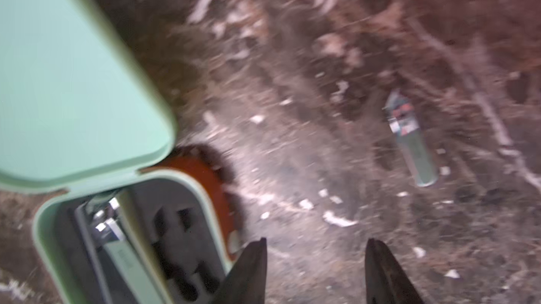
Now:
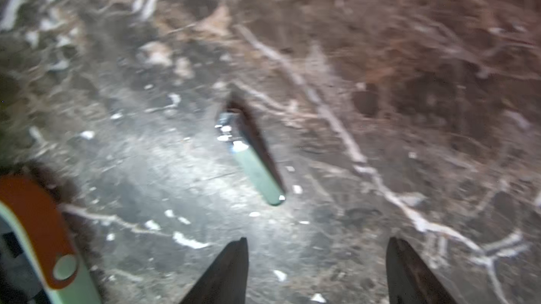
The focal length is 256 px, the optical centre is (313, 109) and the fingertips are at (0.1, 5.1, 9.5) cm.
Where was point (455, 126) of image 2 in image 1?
out of view
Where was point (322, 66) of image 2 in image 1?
[481, 56]
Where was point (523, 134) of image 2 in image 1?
out of view
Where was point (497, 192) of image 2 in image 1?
out of view
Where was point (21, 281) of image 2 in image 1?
[180, 256]
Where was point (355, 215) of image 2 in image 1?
[496, 195]
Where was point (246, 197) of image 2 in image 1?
[396, 177]
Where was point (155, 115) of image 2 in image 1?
[323, 100]
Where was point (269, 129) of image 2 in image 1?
[425, 114]
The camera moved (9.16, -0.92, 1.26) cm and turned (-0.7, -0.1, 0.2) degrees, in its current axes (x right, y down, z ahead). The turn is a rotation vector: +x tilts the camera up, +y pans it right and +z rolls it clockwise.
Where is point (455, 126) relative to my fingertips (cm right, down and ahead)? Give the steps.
In image 1: out of view, so can't triangulate
Depth ≈ 13.9 cm
Right of the camera = (x − centre x) × depth / focal length = (455 − 313) × 13.9 / 256 = 7.7 cm
Down from the camera = (y − centre y) × depth / focal length = (126 − 109) × 13.9 / 256 = 0.9 cm
Offset = (right, down, depth) − fingertips = (7.7, 0.9, 13.9) − (0.1, 5.1, 9.5) = (7.6, -4.2, 4.4) cm
Between the fingers? no
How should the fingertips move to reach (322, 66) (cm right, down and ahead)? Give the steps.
In image 1: (481, 56)
Lens distortion: small
Corrected for the turn = (481, 56) rotated by (0.7, 0.1, -0.2) degrees = (482, 52)
Shift in x = 482 − 322 = 160 px
Pixels from centre = 482 − 313 = 169 px
Depth = (focal length × move right − pixels from centre × move ahead) / shift = (256 × 9.16 − 169 × 1.26) / 160 = (2344.96 − 212.94) / 160 = 2132.02 / 160 = 13.3 cm
Right of the camera ≈ 0.4 cm
Down from the camera ≈ -2.1 cm
Offset = (right, down, depth) − fingertips = (0.4, -2.1, 13.3) − (0.1, 5.1, 9.5) = (0.3, -7.2, 3.8) cm
Between the fingers? no
